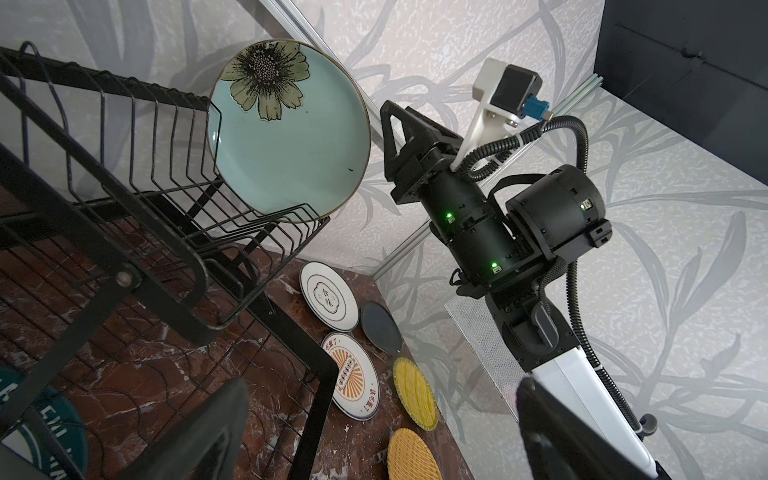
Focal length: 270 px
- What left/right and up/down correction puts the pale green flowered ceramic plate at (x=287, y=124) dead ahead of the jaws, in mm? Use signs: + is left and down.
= (120, -56)
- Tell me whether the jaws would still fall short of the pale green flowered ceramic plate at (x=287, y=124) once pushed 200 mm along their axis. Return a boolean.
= True
